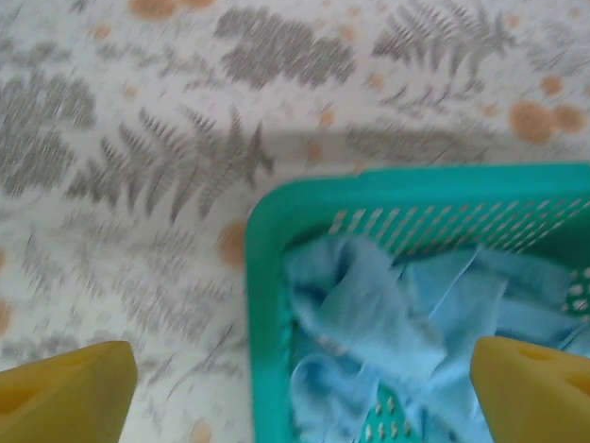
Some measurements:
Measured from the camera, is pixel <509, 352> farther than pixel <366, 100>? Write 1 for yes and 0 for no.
0
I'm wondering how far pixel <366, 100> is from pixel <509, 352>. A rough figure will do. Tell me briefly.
The segment joining pixel <509, 352> and pixel <366, 100> has a length of 28 centimeters.
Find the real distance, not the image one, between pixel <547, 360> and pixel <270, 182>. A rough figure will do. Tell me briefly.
Pixel <547, 360> and pixel <270, 182> sit about 24 centimeters from each other.
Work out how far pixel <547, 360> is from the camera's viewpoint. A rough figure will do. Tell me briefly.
The camera sees pixel <547, 360> at a depth of 7 centimeters.
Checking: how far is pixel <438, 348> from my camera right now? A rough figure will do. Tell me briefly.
Along the camera's viewing axis, pixel <438, 348> is 17 centimeters out.
